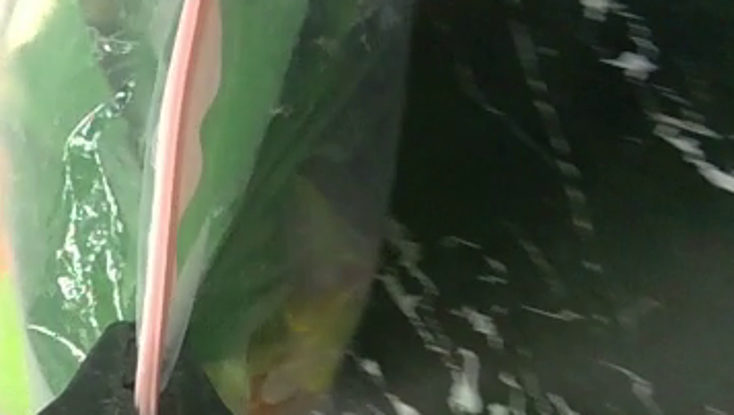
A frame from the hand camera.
Is point (685, 126) or point (552, 374) the nearer one? Return JSON.
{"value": "point (685, 126)"}
Please identify which of point (486, 35) and point (693, 114) is nearest the camera. Return JSON.
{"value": "point (693, 114)"}
Please identify which of point (720, 368) and point (535, 276) is nearest the camera. Return JSON.
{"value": "point (720, 368)"}
How far do you reckon point (552, 374) is from point (535, 276)? In cm, please. Return JSON.
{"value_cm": 2.6}
Depth to point (626, 241), please. In cm, please. Return JSON.
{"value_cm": 22.1}
